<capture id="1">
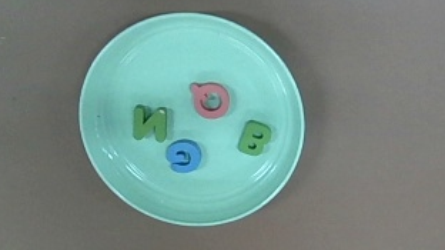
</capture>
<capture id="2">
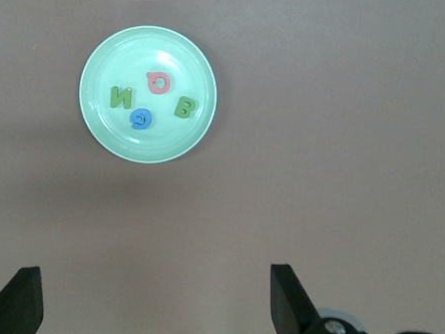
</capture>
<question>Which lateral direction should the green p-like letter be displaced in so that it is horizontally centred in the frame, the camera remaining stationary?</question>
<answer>right</answer>
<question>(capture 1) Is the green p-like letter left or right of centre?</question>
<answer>left</answer>
